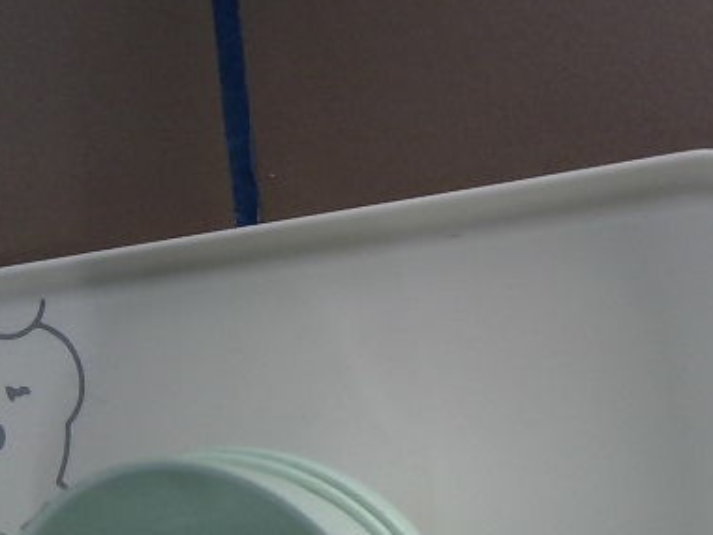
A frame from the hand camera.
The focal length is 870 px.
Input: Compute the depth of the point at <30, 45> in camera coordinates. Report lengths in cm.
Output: roughly 34.0 cm
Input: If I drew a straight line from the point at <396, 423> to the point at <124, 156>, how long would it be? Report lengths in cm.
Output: roughly 14.1 cm
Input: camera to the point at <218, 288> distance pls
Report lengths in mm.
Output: roughly 306 mm
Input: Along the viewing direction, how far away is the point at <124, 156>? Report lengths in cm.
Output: roughly 32.3 cm
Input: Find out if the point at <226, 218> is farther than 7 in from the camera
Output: yes
